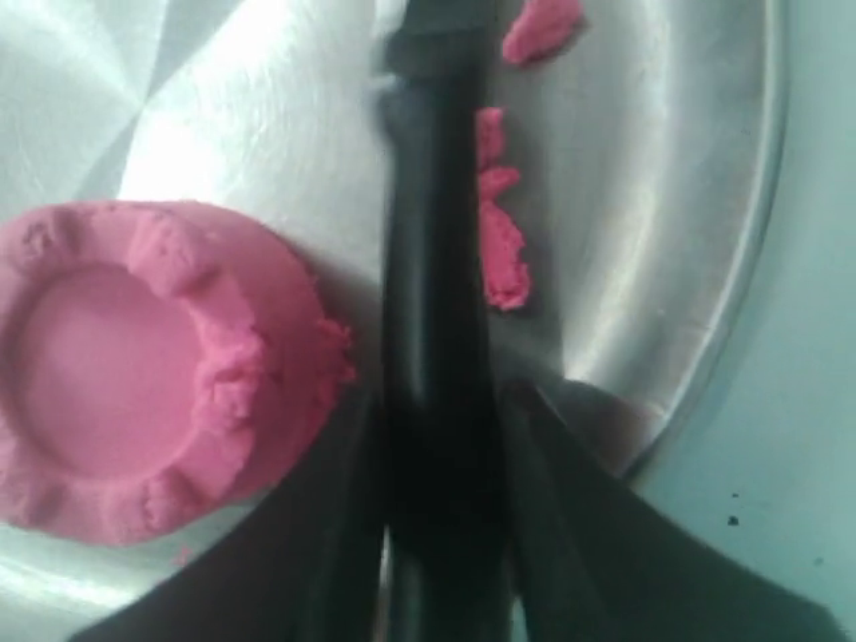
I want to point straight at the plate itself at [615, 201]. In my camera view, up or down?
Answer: up
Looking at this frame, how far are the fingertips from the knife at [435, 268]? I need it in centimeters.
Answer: 3.6 centimeters
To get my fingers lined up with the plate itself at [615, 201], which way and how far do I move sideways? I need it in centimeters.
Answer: 3.8 centimeters right
